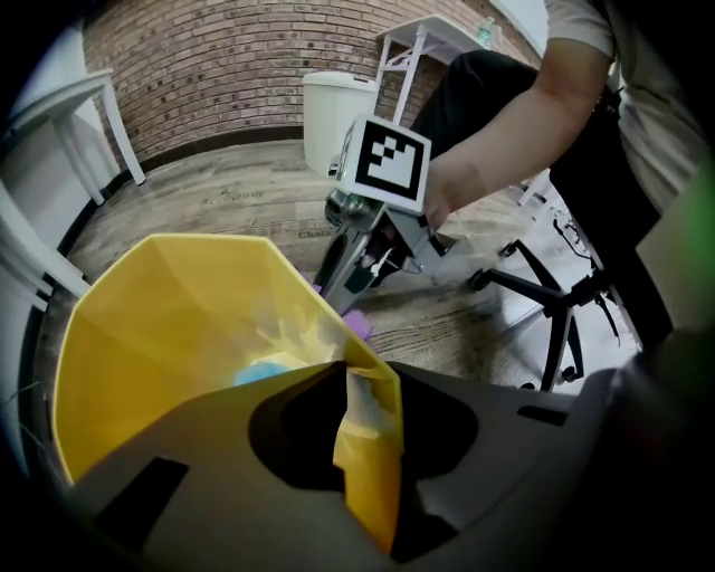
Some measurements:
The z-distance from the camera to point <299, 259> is 17 inches.
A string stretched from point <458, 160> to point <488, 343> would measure 19 inches.
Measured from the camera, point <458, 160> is 6 inches away.
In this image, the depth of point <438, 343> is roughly 15 inches.
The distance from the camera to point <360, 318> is 8 inches.
